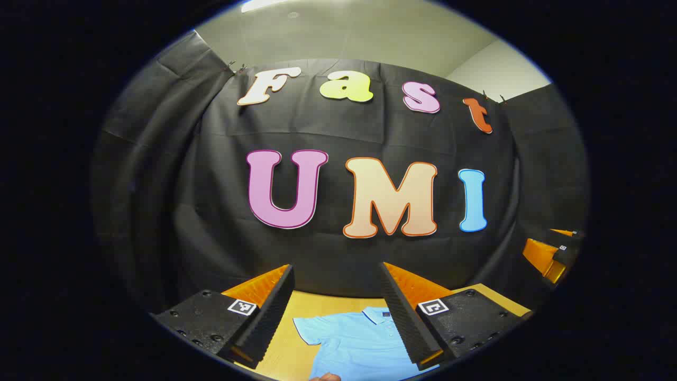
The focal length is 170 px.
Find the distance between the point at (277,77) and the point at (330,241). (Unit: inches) About 39.4 in.
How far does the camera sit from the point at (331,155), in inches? About 22.7 in.
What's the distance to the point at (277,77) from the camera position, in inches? About 27.5 in.
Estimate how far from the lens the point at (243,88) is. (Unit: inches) About 26.7 in.
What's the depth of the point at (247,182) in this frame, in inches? About 22.7 in.
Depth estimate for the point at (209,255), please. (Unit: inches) About 20.9 in.
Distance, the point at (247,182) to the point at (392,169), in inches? About 21.1 in.
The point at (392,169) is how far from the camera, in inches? About 22.1 in.
